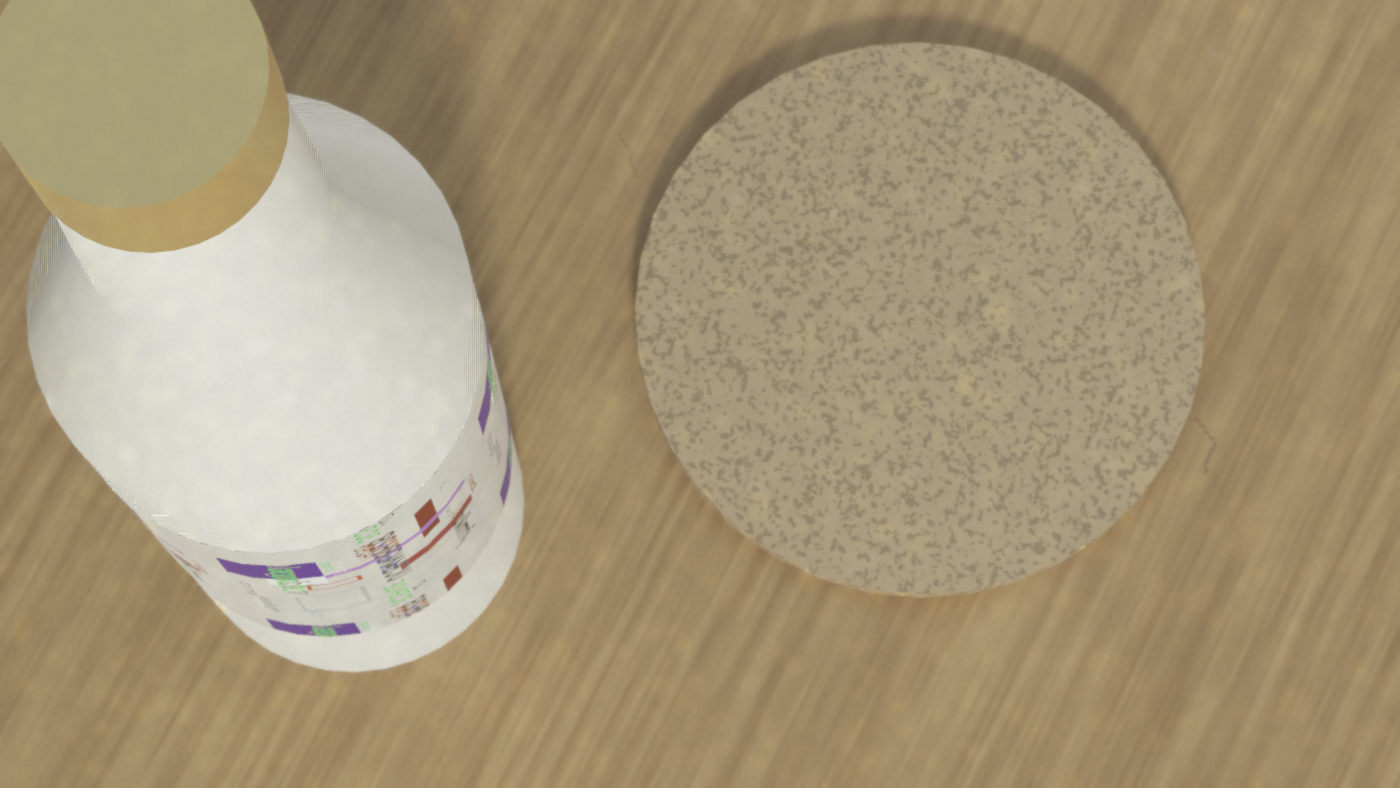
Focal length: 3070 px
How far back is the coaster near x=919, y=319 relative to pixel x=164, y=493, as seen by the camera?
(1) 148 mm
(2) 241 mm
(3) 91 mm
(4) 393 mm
1
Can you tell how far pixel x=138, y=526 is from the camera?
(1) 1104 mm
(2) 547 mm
2
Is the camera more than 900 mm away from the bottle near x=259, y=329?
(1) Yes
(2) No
2
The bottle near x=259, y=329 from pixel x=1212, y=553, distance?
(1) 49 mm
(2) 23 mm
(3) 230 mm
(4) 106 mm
3
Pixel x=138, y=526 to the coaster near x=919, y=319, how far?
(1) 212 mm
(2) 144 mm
2
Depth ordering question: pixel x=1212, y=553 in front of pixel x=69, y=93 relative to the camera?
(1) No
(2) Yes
1
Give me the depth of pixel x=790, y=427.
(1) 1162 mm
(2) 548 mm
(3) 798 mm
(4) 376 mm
2
